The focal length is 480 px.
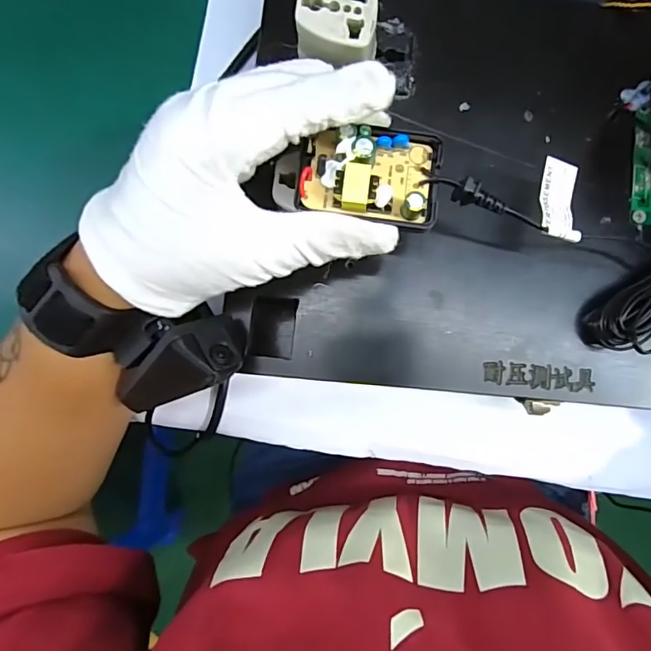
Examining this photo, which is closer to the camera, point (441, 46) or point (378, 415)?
point (441, 46)

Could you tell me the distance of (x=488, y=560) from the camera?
0.819 feet

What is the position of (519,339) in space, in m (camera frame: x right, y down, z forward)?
(0.104, 0.007, 0.243)

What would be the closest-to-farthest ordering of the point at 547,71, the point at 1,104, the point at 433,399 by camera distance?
the point at 547,71
the point at 433,399
the point at 1,104

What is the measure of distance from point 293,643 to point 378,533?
67mm

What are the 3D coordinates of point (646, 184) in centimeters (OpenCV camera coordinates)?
(17.9, -7.9, 24.0)

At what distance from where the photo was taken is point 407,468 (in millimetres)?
358

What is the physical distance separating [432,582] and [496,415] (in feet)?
0.350

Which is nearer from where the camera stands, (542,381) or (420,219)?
(420,219)

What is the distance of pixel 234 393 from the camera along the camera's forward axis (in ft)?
0.996

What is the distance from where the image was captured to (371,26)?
21.9 cm

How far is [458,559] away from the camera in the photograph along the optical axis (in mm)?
258

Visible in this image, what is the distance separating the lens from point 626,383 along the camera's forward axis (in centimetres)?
24.1

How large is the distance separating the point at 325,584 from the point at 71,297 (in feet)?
0.567

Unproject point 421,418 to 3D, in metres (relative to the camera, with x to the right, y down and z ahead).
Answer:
(0.062, 0.058, 0.302)

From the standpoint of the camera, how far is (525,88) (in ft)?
0.817

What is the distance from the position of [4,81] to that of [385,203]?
402 millimetres

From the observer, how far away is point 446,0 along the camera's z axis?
25.5 centimetres

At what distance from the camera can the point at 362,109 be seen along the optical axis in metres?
0.167

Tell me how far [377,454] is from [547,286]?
14.7 cm

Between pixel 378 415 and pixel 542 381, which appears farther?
pixel 378 415

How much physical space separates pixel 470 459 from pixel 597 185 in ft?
0.599

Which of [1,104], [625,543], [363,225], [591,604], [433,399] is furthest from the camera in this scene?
[625,543]
